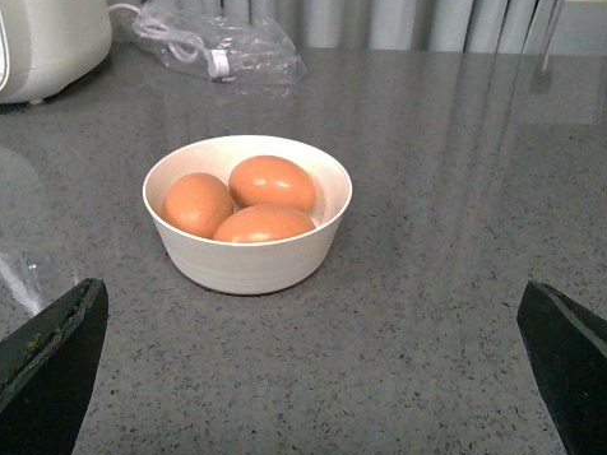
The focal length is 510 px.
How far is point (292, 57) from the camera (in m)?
0.58
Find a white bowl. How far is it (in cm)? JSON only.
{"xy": [221, 265], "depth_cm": 25.6}
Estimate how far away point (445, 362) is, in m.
0.24
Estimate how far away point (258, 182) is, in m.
0.31
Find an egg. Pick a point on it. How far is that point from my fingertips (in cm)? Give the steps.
Where the fingertips would meet: pixel (303, 296), depth ≈ 10.0 cm
Egg: pixel (264, 179), depth ≈ 31.0 cm
Ahead = object depth - fingertip depth = 31.0 - 10.0 = 21.0 cm
Right of the fingertips ≈ -0.7 cm
Down from the fingertips ≈ -2.4 cm
Total distance = √(ahead² + right² + down²) = √(21.0² + (-0.7)² + (-2.4)²) = 21.1 cm
